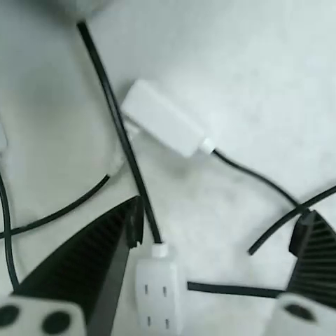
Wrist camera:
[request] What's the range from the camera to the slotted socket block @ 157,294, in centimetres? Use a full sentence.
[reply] The slotted socket block @ 157,294 is at a depth of 21.4 centimetres.
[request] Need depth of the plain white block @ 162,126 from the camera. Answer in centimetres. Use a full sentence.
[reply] Seen from the camera, the plain white block @ 162,126 lies at a depth of 19.4 centimetres.
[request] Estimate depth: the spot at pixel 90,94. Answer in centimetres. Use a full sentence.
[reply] The distance between the lens and the spot at pixel 90,94 is 21.6 centimetres.
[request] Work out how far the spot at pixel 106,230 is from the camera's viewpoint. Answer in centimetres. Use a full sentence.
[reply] The distance from the camera to the spot at pixel 106,230 is 10.7 centimetres.
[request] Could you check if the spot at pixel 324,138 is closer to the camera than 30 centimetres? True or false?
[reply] True.
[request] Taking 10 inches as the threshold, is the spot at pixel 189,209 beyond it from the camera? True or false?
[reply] False.
